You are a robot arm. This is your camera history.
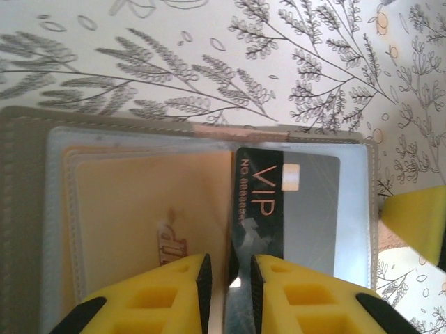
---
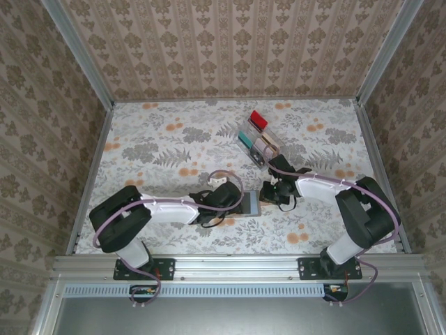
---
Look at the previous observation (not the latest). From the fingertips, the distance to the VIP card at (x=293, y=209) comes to 3.5 cm.
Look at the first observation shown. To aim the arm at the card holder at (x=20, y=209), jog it 6.0 cm to the left and 2.8 cm up.
